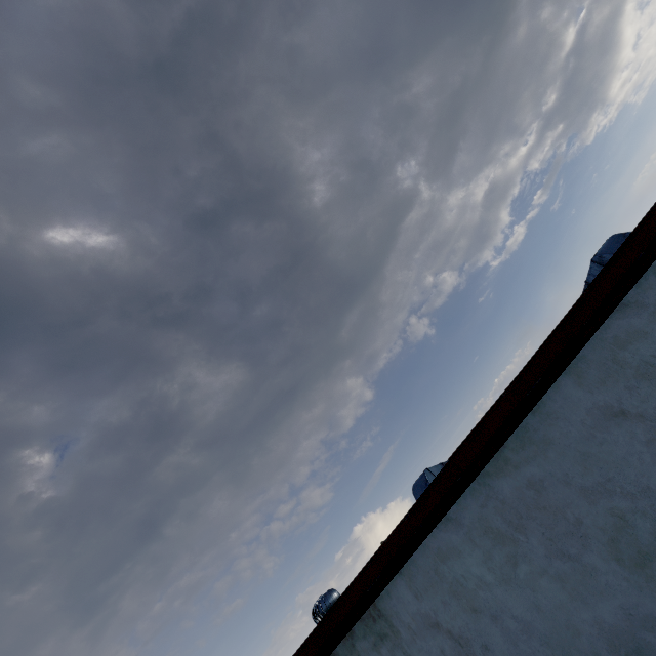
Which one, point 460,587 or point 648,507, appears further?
point 460,587

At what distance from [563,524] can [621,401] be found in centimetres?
112

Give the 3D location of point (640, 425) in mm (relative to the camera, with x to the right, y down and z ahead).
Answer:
(2481, 778, 2607)

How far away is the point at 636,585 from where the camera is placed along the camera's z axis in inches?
95.3

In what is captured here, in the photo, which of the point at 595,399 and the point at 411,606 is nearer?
the point at 595,399

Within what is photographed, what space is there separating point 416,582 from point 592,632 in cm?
136

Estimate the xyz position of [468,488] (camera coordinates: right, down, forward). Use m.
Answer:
(1.35, 1.54, 3.14)

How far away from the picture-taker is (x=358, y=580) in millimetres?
3406

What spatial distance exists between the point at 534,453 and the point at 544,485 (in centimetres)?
26

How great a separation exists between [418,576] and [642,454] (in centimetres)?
222

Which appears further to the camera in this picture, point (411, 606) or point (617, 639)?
point (411, 606)

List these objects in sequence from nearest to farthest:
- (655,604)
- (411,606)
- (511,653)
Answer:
(655,604) → (511,653) → (411,606)

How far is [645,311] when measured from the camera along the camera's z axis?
2752mm

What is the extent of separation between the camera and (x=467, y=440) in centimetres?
316

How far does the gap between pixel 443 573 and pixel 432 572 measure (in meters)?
0.11

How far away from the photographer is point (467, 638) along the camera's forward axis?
2.88 m

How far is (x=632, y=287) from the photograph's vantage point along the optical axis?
283 centimetres

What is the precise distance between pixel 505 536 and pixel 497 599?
20.2 inches

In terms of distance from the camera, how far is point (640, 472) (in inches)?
100

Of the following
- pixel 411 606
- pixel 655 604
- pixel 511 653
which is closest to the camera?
pixel 655 604

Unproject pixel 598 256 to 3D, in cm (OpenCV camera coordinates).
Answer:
(435, -115, 528)

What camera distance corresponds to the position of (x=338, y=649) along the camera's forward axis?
343cm

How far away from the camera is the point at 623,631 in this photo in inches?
94.6
